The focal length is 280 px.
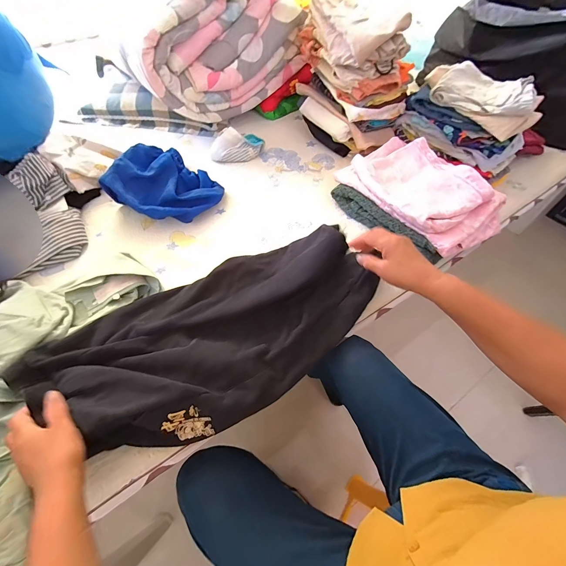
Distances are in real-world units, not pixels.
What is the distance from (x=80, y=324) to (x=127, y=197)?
0.968 feet

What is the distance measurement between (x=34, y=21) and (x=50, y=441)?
2.161 metres

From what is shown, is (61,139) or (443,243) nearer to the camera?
(443,243)

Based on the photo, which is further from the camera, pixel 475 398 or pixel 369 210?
pixel 475 398

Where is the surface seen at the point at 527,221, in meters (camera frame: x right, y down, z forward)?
(1.168, -0.295, 1.330)

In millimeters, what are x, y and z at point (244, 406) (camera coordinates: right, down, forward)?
(-60, 192, 430)

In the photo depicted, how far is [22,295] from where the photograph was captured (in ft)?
1.678

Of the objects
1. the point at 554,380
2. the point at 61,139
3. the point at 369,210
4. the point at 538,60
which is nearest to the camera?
the point at 554,380

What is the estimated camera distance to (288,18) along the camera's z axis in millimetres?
807

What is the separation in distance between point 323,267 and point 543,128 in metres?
1.023

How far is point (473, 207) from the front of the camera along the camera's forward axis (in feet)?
1.904

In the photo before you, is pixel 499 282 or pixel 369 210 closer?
pixel 369 210

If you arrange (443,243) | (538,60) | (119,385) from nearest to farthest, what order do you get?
1. (119,385)
2. (443,243)
3. (538,60)

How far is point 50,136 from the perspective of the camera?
2.267 feet

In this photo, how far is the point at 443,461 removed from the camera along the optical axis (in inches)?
16.27

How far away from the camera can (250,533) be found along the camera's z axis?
397mm

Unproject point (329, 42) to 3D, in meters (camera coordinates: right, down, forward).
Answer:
(0.115, -0.593, 0.684)

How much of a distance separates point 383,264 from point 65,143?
2.686ft

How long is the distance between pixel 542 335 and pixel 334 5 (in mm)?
836

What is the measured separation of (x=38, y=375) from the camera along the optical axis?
16.27 inches

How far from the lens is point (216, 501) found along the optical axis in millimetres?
409

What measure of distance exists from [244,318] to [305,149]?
1.998ft

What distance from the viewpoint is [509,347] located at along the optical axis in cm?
34.0
